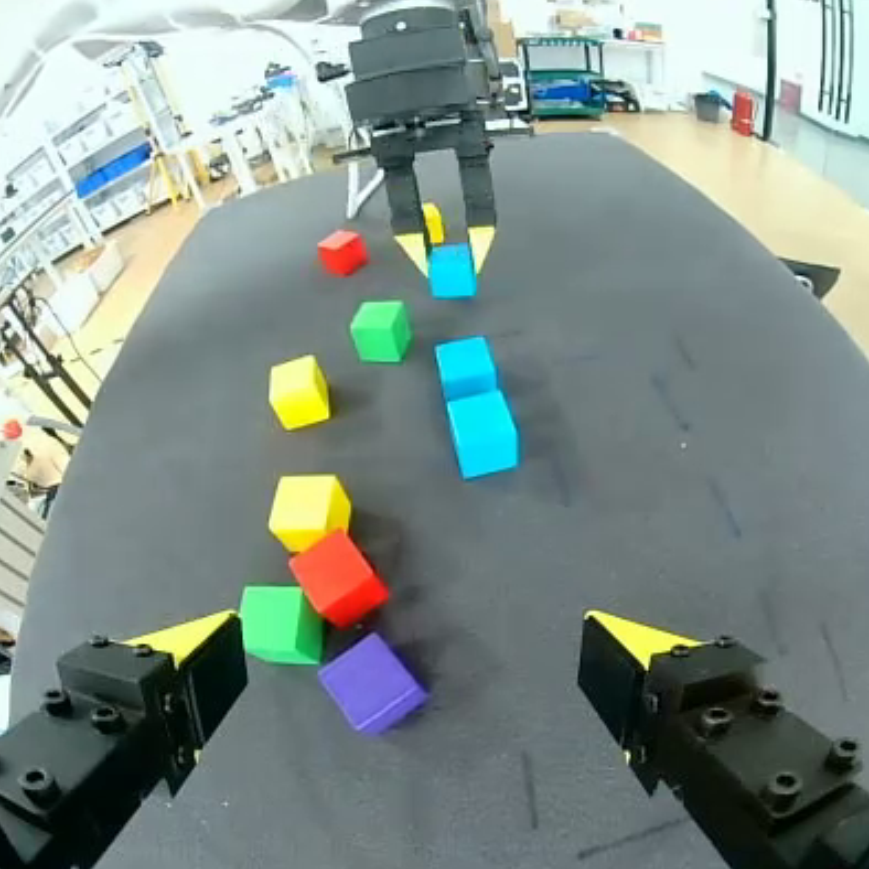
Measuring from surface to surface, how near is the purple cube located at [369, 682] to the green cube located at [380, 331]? About 18.9 centimeters
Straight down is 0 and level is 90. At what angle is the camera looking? About 40 deg
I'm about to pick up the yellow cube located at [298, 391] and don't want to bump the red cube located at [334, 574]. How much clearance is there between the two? About 10.2 centimeters
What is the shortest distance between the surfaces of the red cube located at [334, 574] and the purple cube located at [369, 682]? About 2.1 centimeters
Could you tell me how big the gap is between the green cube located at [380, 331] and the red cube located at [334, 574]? About 14.3 centimeters
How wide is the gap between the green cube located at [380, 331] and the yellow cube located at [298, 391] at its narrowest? About 3.2 centimeters
